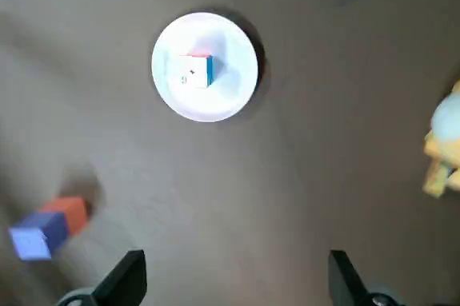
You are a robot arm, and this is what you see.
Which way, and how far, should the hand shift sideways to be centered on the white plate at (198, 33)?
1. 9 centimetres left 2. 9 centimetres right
1

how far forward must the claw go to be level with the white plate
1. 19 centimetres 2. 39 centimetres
2

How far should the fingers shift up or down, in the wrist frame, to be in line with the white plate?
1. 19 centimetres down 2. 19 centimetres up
2

